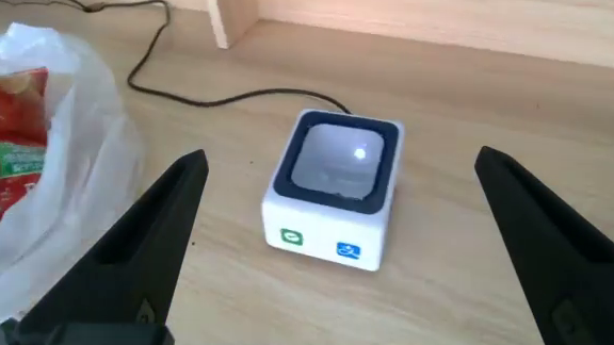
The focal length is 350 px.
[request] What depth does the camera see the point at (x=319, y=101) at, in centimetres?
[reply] About 42.3 centimetres.
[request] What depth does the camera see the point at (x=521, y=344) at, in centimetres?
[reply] About 23.5 centimetres.
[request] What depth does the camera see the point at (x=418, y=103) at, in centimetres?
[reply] About 41.2 centimetres.
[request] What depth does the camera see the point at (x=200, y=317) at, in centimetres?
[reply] About 26.0 centimetres.
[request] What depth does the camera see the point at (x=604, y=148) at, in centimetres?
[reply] About 35.3 centimetres.
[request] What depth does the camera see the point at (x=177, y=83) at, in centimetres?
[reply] About 47.1 centimetres.
